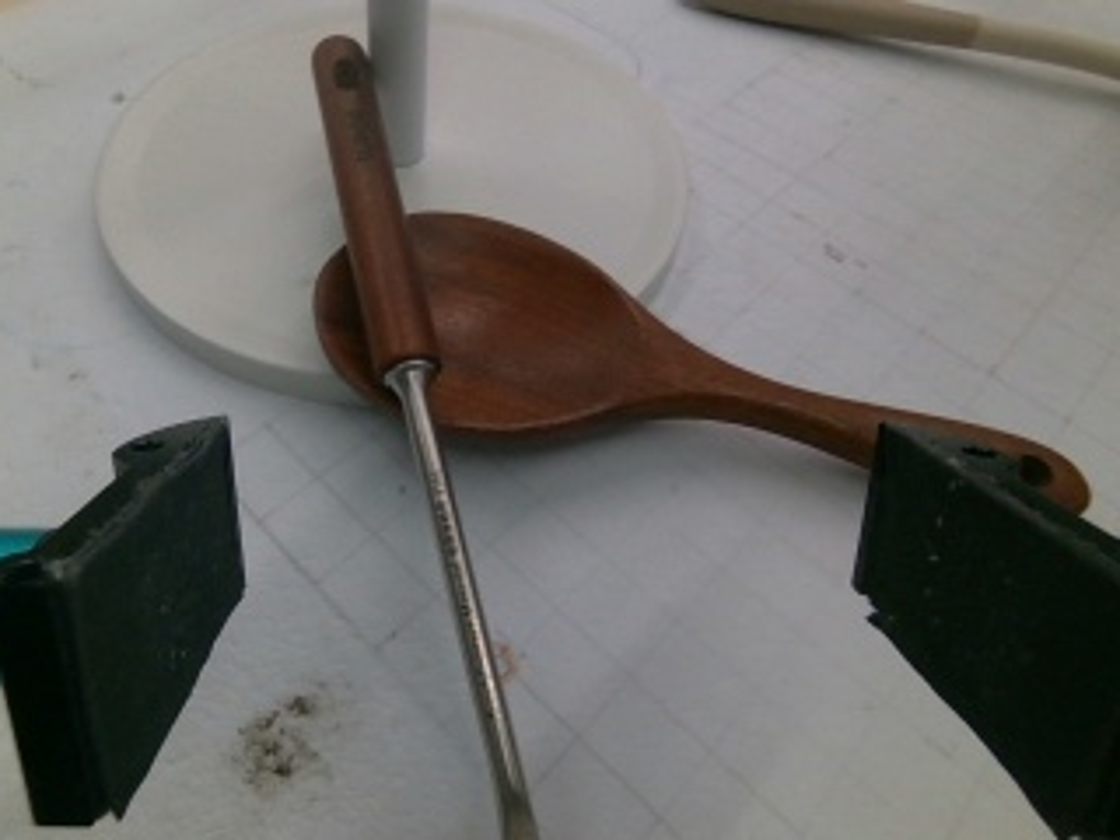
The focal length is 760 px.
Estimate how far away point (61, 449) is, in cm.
21.4
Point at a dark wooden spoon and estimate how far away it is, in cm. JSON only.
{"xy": [561, 362], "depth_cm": 21.0}
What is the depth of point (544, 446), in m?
0.220
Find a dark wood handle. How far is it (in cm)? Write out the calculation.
Position in the image: (386, 274)
Edges: (340, 210), (398, 197)
Apparent span = √((398 - 340)² + (210 - 197)²) = 59 px
Actual span ≈ 1.6 cm
Depth = focal length · actual span / apparent span = 760 · 1.6 / 59 = 20.6 cm
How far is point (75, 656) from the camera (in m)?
0.065
